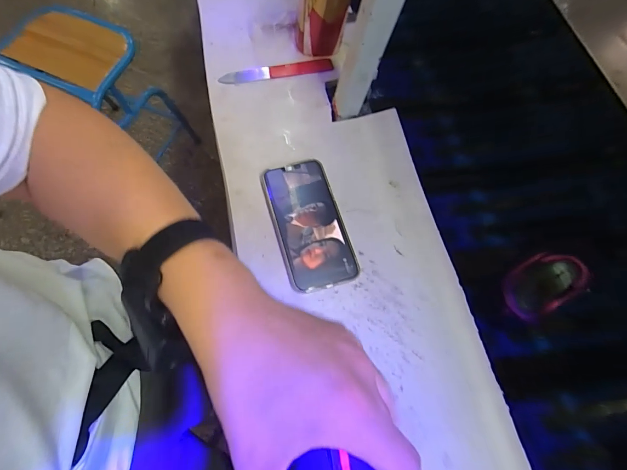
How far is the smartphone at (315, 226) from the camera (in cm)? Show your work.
Edges: (291, 164), (328, 287)
Real size across the line of sight ≈ 16.0 cm
Size in the image = √((328 − 291)² + (287 − 164)²) = 128 px
Focal length ≈ 340 px
Depth = focal length × real size ÷ size in the image = 340 × 16.0 ÷ 128 = 42.5 cm
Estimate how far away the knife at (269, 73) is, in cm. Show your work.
Edges: (218, 80), (333, 64)
Real size across the line of sight ≈ 17.5 cm
Size in the image = √((333 − 218)² + (80 − 64)²) = 116 px
Depth = focal length × real size ÷ size in the image = 340 × 17.5 ÷ 116 = 51.3 cm
